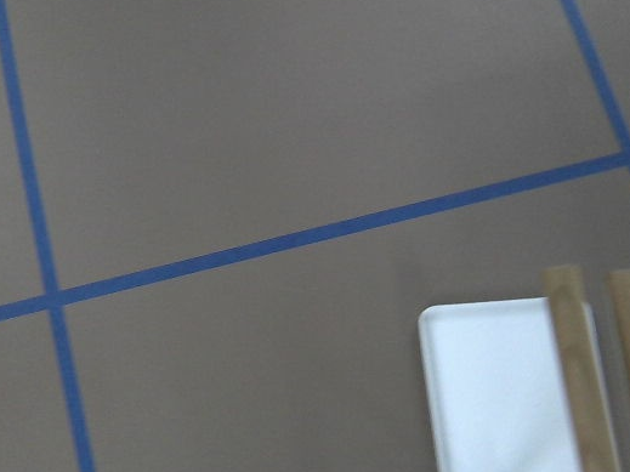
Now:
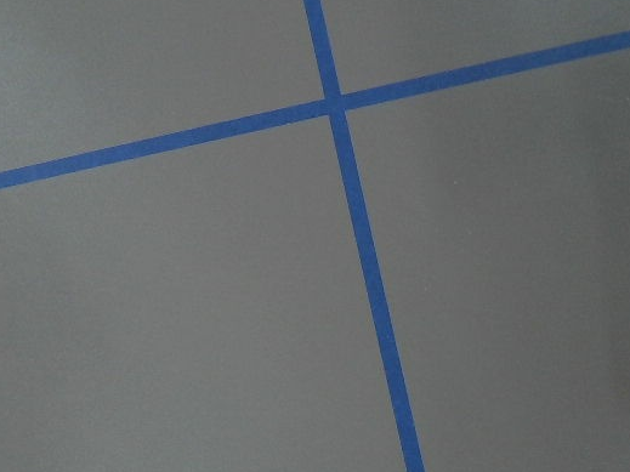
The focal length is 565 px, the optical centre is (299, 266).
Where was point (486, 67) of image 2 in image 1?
[190, 263]
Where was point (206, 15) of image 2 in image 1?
out of view
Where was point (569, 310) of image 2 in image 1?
out of view
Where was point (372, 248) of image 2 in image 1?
[83, 433]
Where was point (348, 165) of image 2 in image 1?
[65, 355]
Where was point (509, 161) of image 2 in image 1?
[209, 348]
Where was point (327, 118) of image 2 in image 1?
[45, 312]
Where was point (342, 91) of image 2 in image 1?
[59, 287]
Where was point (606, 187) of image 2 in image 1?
[295, 370]
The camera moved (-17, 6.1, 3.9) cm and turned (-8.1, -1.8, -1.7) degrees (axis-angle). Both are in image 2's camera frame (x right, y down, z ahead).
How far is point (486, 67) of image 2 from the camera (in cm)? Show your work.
Same point in image 1: (190, 263)
Lens distortion: small
With the camera's turn undone = (190, 263) rotated by (8.1, 1.8, 1.7) degrees = (209, 180)
Parallax in x = 209 − 486 = -277 px
Pixels from centre = 209 − 299 = -90 px
Depth = (focal length × move right − pixels from centre × move ahead) / parallax = (565 × (-17) − (-90) × 3.9) / (-277) = (-9605 − (-351)) / (-277) = -9254 / (-277) = 33.4 cm
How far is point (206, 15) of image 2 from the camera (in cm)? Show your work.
Same point in image 1: out of view, so can't triangulate
Depth ≈ 34.3 cm
